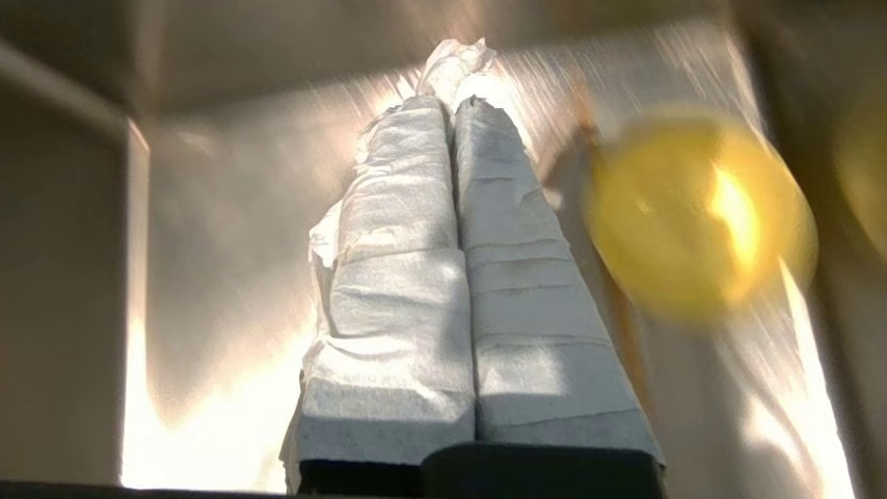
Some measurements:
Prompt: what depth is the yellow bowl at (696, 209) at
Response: ~42.8 cm

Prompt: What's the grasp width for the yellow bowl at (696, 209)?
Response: ~11.9 cm

